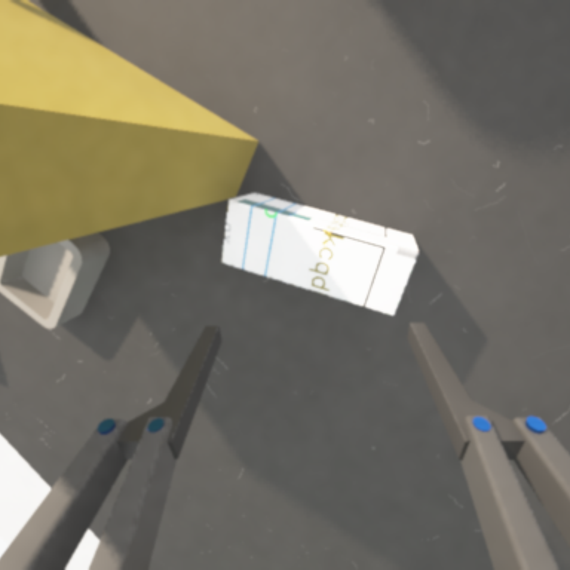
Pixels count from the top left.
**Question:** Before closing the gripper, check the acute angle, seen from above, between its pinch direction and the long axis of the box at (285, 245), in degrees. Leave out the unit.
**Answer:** 14

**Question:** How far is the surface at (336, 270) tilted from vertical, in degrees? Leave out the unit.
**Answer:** 90

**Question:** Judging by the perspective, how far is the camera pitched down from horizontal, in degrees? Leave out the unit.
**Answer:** 62

